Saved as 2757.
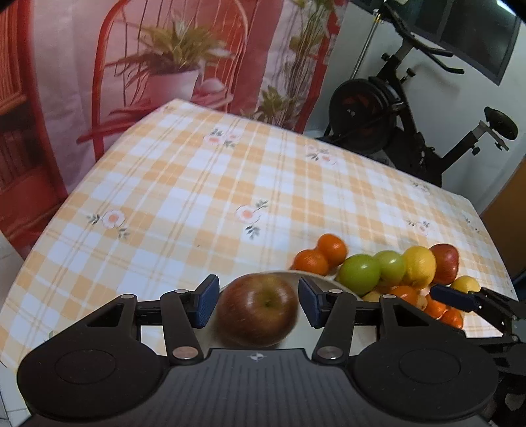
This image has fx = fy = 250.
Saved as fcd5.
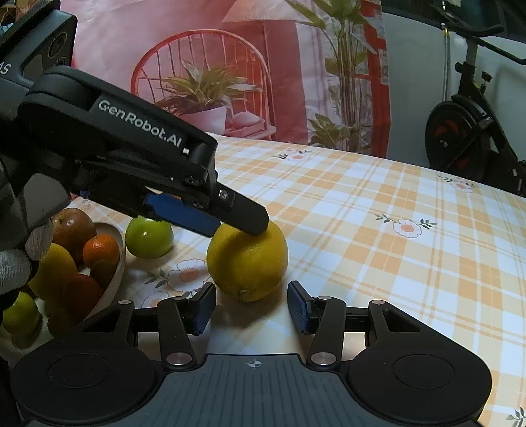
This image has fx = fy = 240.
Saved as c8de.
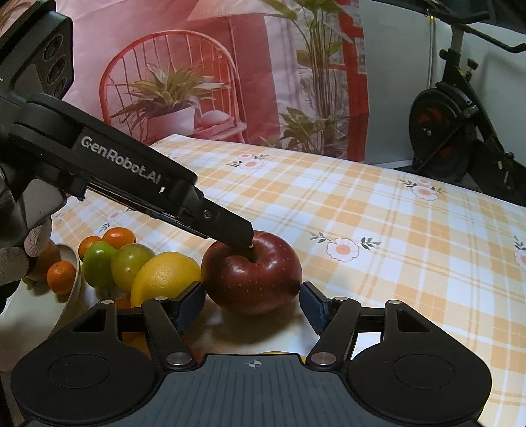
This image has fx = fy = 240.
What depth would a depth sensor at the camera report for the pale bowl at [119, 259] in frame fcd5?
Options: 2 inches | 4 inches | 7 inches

7 inches

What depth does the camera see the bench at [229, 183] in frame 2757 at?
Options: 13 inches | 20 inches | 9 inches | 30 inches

13 inches

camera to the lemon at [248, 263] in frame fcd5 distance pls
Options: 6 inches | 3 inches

6 inches

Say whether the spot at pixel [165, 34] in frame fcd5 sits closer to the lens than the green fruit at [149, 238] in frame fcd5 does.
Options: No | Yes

No

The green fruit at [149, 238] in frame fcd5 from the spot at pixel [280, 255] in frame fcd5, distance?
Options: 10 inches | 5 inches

5 inches

